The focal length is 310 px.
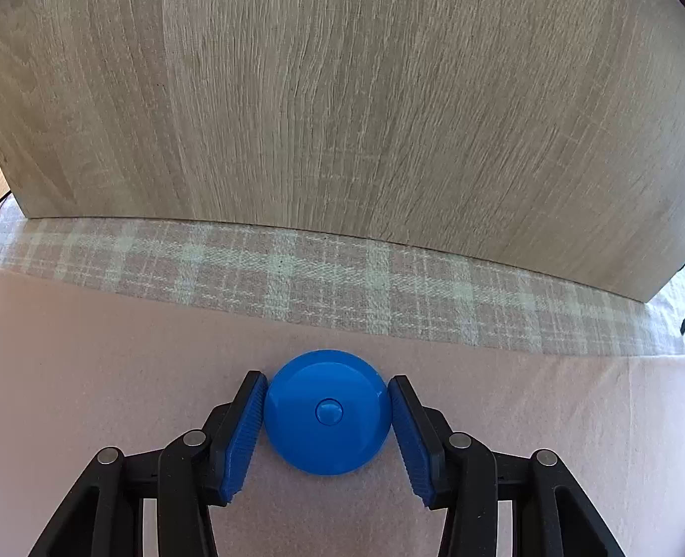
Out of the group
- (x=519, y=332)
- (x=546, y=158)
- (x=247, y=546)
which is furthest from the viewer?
(x=519, y=332)

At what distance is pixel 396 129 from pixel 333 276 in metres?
0.071

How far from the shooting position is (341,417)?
0.326ft

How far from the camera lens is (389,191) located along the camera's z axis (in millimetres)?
135

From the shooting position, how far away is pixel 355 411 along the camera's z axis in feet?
0.330

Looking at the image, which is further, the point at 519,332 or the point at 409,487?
the point at 519,332

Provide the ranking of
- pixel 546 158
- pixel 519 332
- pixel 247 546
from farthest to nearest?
1. pixel 519 332
2. pixel 546 158
3. pixel 247 546

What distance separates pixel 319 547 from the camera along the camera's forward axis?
0.279ft

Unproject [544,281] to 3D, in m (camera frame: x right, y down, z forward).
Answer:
(0.125, 0.000, 0.160)

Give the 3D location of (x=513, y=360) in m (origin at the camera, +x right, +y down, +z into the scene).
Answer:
(0.086, 0.040, 0.133)

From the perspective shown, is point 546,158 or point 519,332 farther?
point 519,332

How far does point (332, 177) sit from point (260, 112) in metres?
0.043

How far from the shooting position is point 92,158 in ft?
0.380

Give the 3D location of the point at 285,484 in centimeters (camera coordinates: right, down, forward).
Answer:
(-2.1, 7.8, 9.7)

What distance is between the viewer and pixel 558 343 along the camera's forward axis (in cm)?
14.2

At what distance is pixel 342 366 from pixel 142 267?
0.111 m

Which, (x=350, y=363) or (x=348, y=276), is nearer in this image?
(x=350, y=363)

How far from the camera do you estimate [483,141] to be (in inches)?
4.29

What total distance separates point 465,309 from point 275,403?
99 mm

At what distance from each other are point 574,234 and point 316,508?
18.7 centimetres

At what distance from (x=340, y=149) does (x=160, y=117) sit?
82 mm

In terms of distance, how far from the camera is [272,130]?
11.4 centimetres

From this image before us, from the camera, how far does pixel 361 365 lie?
0.356ft
